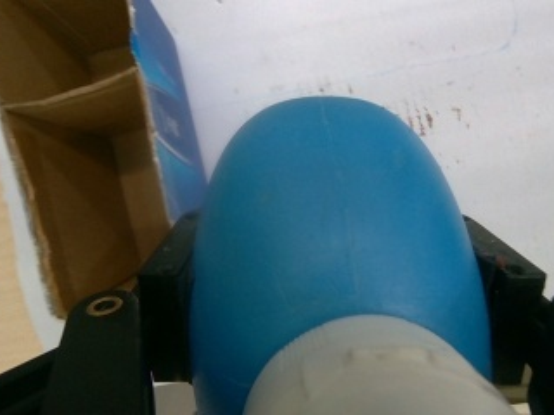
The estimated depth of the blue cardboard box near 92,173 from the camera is 36.1cm.
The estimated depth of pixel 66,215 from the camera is 30.2cm.
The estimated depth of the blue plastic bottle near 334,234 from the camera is 7.1cm.
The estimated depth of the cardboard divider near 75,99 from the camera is 26.7cm.
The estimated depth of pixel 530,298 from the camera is 7.3cm.
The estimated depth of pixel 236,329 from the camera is 6.8cm.
